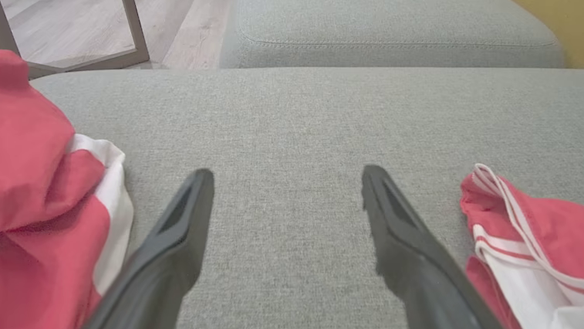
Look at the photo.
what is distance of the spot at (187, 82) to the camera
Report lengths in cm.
37.6

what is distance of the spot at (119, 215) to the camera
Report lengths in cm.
20.5

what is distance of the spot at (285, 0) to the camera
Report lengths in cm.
62.5

